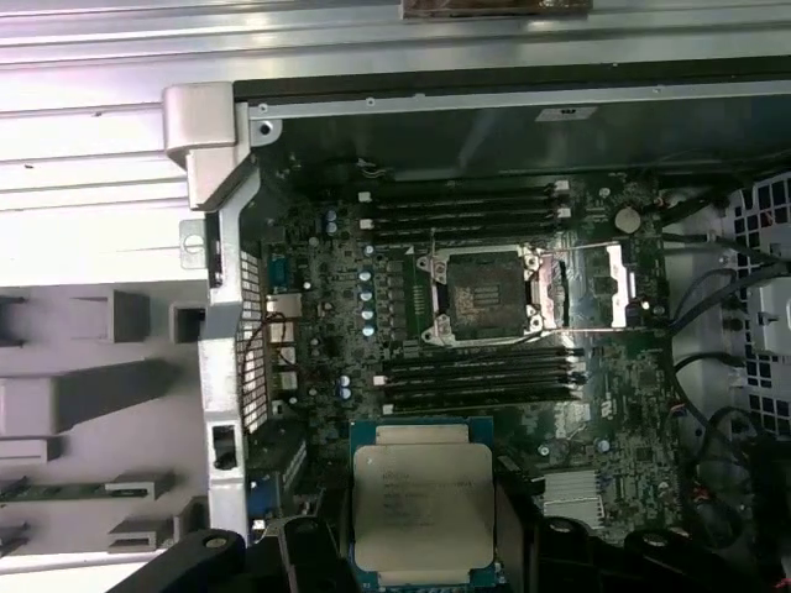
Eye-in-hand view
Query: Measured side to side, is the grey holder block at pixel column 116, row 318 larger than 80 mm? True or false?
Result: False
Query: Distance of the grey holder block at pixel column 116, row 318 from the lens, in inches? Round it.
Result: 14 in
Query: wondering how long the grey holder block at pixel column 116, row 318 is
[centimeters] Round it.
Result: 6 cm
